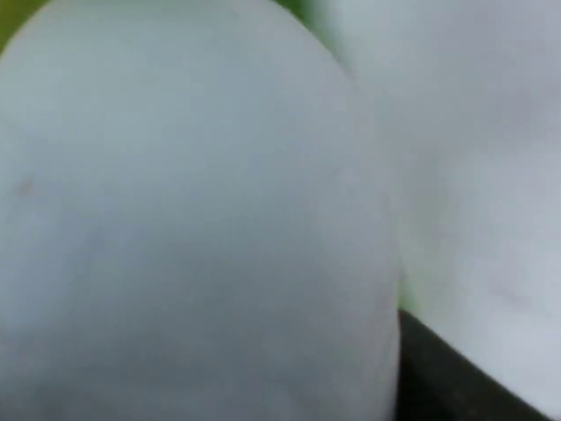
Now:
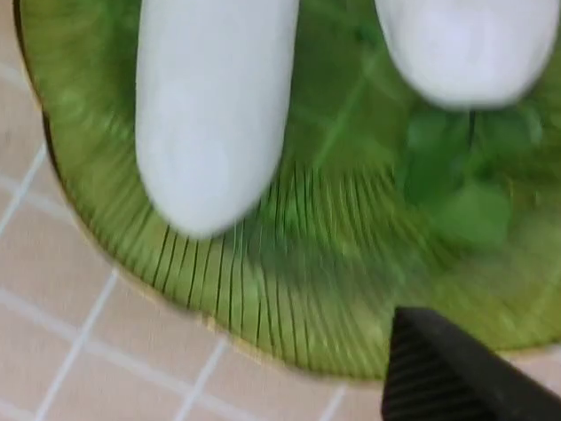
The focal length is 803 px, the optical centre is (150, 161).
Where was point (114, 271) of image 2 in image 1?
out of view
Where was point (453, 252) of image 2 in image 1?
out of view
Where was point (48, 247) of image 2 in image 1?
out of view
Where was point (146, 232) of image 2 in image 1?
out of view
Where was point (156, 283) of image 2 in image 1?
out of view
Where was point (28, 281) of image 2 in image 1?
out of view
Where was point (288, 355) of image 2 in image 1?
out of view
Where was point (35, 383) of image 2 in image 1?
out of view
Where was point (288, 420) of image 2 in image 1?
out of view
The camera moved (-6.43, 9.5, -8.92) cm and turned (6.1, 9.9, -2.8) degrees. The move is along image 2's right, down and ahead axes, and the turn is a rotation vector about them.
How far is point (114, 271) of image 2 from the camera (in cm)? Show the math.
Same point in image 1: out of view, so can't triangulate
Depth ≈ 31.3 cm
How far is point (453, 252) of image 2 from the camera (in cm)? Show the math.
Same point in image 1: out of view, so can't triangulate
Depth ≈ 30.4 cm
